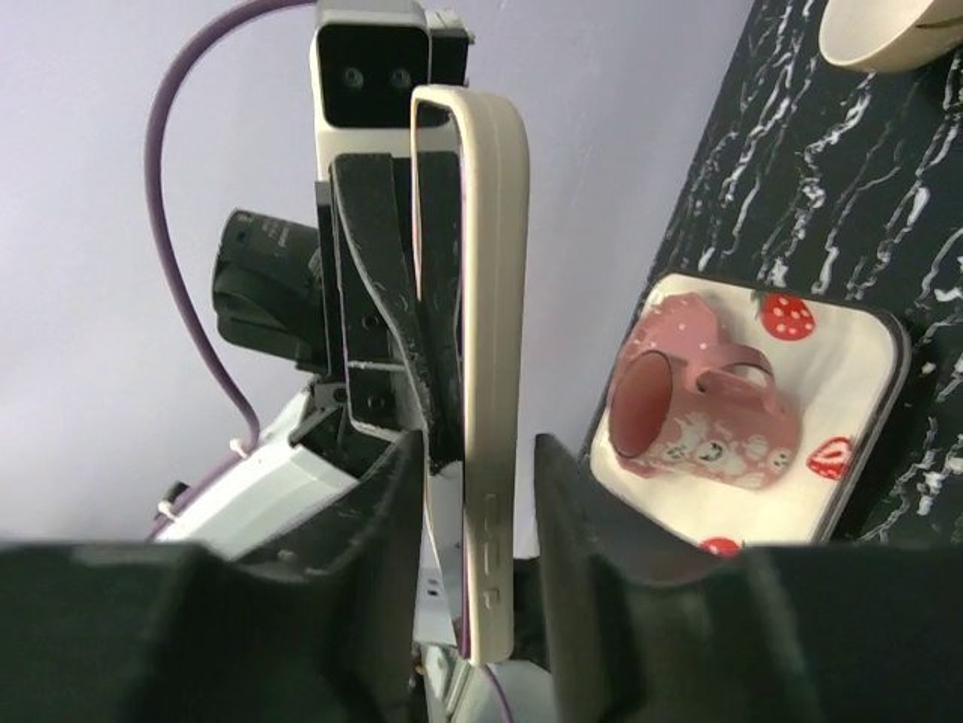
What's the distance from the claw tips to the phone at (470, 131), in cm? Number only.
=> 7.5
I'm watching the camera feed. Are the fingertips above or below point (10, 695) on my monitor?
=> above
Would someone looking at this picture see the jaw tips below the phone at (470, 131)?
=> yes
